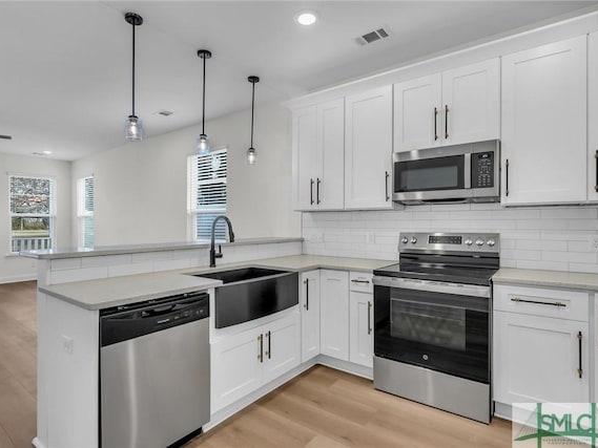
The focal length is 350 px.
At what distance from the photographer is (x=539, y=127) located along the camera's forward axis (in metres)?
2.42

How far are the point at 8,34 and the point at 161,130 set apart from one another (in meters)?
2.86

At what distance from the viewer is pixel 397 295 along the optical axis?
2.61 metres

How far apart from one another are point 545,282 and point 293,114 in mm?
2591

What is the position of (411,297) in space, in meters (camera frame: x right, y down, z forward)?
(0.80, 0.53, 2.55)

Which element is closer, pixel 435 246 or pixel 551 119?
pixel 551 119

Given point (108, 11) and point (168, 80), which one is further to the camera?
point (168, 80)

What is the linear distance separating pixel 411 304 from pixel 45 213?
842 cm

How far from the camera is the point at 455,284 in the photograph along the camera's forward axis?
2.37 meters

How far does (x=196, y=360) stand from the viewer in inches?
78.2

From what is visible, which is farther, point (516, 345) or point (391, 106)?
point (391, 106)

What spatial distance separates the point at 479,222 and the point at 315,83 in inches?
83.4

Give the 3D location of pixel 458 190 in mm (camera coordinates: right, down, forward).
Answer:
(1192, -252, 2679)

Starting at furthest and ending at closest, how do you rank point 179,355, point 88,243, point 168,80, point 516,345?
point 88,243 → point 168,80 → point 516,345 → point 179,355

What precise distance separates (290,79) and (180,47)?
1.13 metres

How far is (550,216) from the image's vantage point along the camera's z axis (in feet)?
8.65

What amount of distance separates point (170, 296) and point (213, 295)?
1.04ft

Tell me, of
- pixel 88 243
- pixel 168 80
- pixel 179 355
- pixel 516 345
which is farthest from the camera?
pixel 88 243

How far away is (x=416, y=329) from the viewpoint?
8.35ft

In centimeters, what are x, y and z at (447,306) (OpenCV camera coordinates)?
(100, 56, 242)

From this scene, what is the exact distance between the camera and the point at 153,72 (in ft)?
11.1

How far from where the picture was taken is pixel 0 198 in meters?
6.90

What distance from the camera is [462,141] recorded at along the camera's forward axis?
2.69 meters
